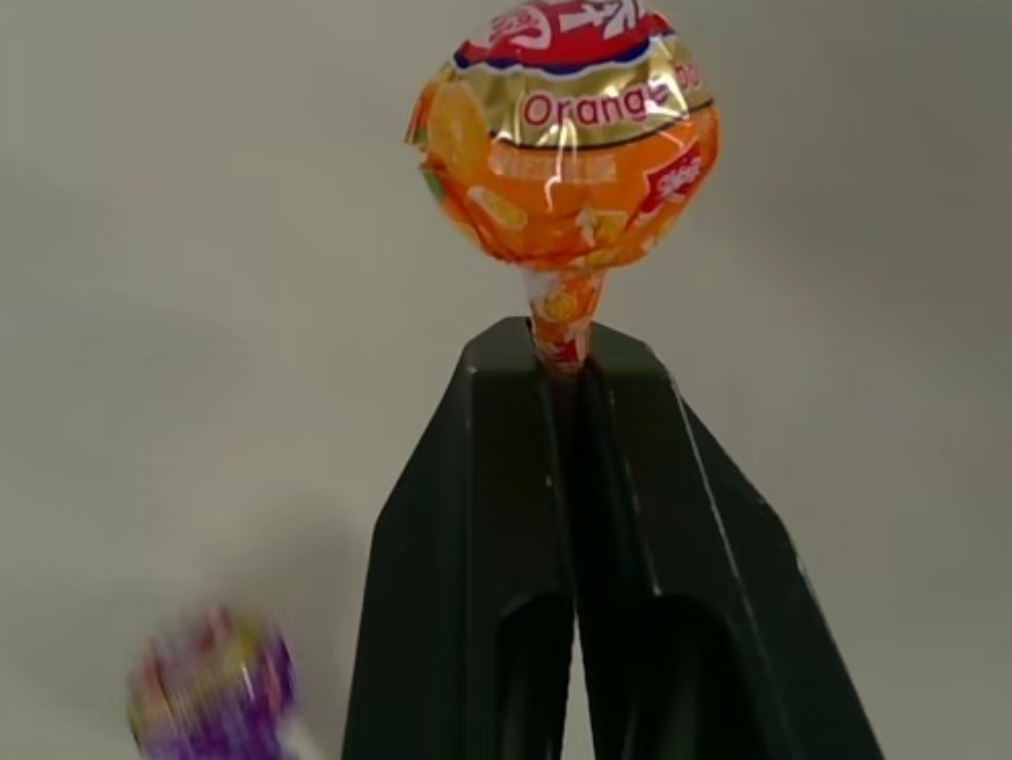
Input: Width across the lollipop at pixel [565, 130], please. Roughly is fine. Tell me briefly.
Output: About 27 millimeters across.
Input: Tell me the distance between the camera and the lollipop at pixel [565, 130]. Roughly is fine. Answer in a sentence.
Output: The lollipop at pixel [565, 130] sits about 72 millimeters away.
